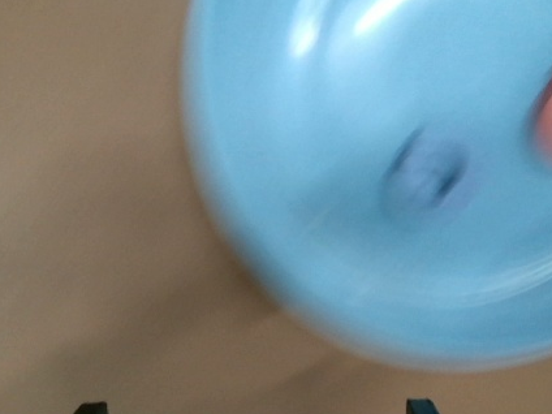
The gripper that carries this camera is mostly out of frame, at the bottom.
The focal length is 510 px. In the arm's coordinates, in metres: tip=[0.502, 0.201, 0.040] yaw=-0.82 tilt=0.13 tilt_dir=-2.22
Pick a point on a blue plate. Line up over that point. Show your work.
Blue plate: at (375, 54)
Going straight down, the gripper lands at: (260, 345)
Error right in the picture ≈ 0.043 m
Error up in the picture ≈ 0.113 m
Picture right, in the arm's axes = (cos(yaw), sin(yaw)) = (cos(-0.82), sin(-0.82)) = (0.682, -0.731)
Picture up, in the arm's axes = (-sin(yaw), cos(yaw)) = (0.731, 0.682)
Move = error right * picture right + error up * picture up = 0.043 * (0.682, -0.731) + 0.113 * (0.731, 0.682) = (0.112, 0.046) m
Goal = tip + move = (0.502, 0.201) + (0.112, 0.046) = (0.614, 0.247) m
Length of the move = sqrt(0.112^2 + 0.046^2) = 0.121 m
Already lined up (within 0.02 m)? 0.121 >= 0.02, so no
